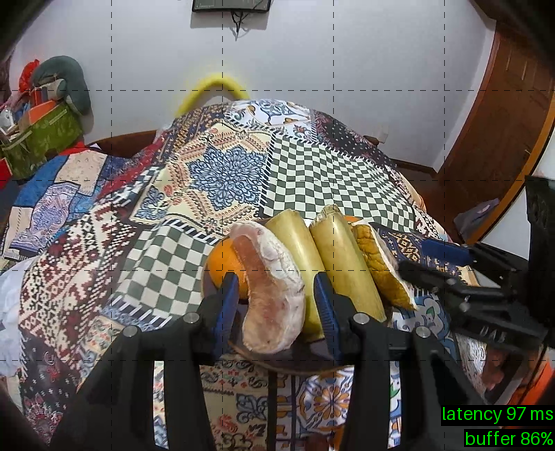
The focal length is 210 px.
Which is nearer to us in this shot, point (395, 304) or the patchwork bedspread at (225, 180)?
point (395, 304)
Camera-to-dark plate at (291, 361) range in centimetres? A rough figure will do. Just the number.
14
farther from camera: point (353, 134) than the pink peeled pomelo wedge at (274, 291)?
yes
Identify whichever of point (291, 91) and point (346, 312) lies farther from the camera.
point (291, 91)
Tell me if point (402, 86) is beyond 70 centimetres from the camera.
yes
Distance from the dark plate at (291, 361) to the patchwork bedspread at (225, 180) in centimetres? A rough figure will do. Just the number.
25
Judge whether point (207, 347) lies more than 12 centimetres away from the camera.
no
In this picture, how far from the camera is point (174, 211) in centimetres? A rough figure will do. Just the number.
23
